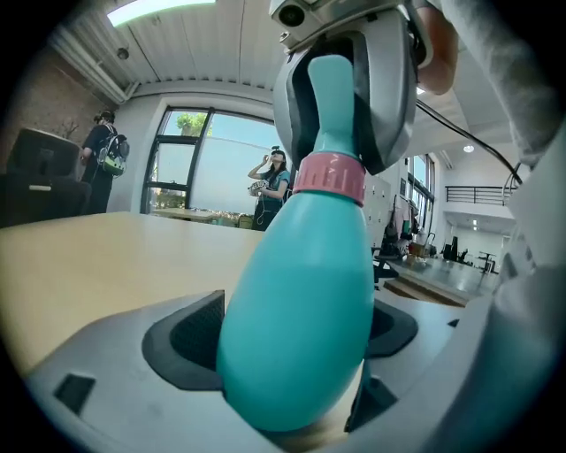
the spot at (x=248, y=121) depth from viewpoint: 209.3 cm
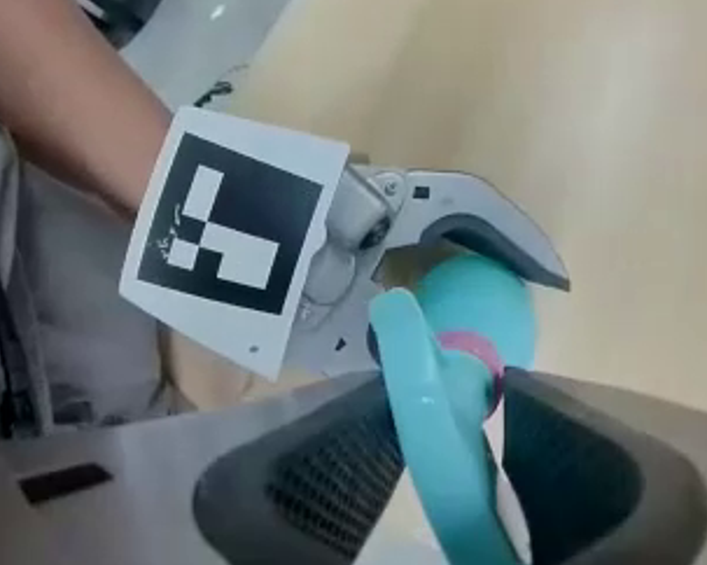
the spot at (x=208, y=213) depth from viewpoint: 13.3 cm
